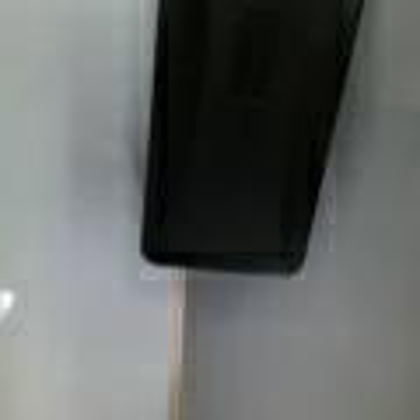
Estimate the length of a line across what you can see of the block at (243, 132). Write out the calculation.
Real size ≈ 4.7 cm
Edge pixels: (153, 125), (331, 139)
Apparent size = √((331 - 153)² + (139 - 125)²) = 179 px
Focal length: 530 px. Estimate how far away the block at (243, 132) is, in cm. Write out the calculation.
Distance from the camera = focal length × real size / apparent size = 530 × 4.7 / 179 = 13.9 cm
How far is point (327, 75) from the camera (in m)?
0.134
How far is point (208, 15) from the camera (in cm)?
12.7
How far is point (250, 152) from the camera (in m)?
0.141
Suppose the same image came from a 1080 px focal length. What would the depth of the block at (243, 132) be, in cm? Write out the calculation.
Distance from the camera = focal length × real size / apparent size = 1080 × 4.7 / 179 = 28.4 cm
